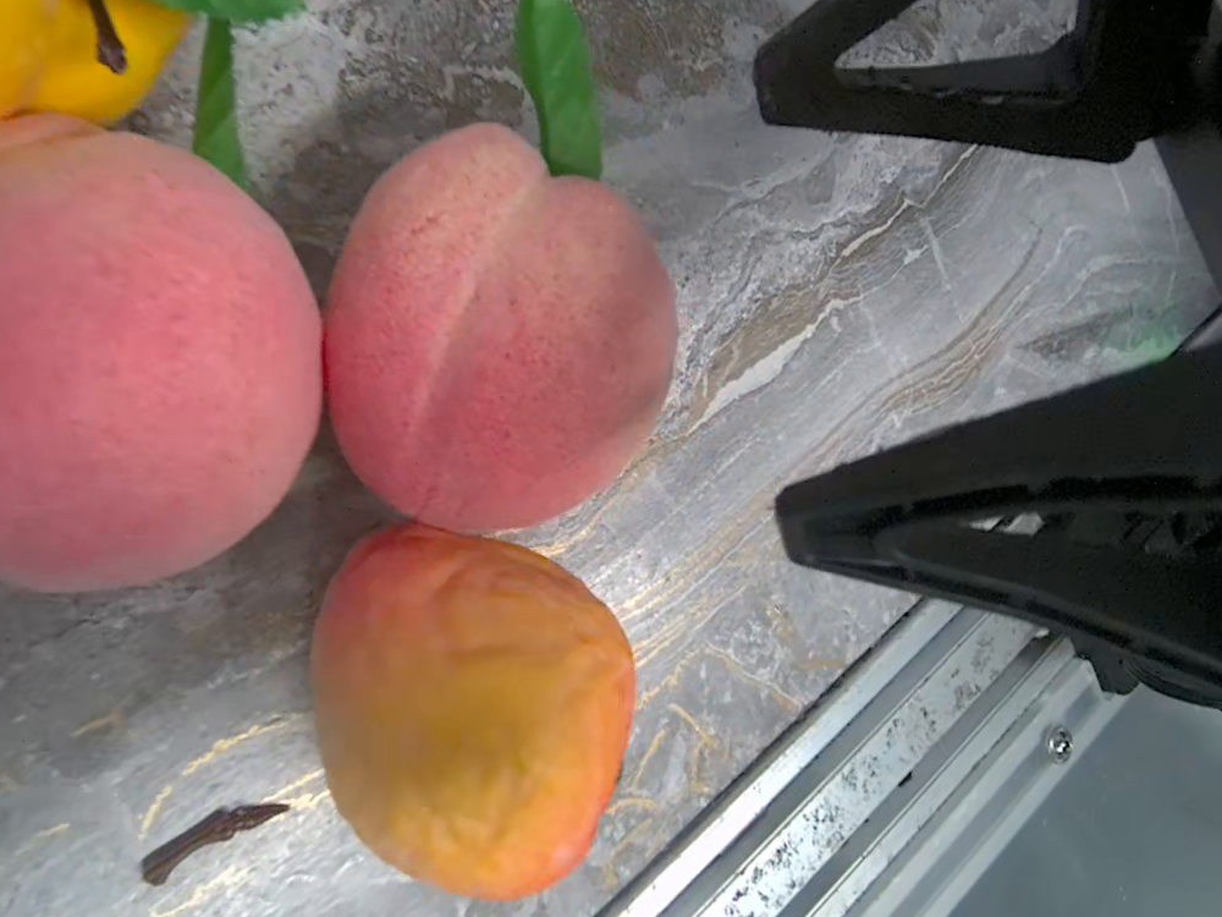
The physical width of the pink peach comes out to 0.065 m.
In camera coordinates, the pink peach has a depth of 0.145 m.
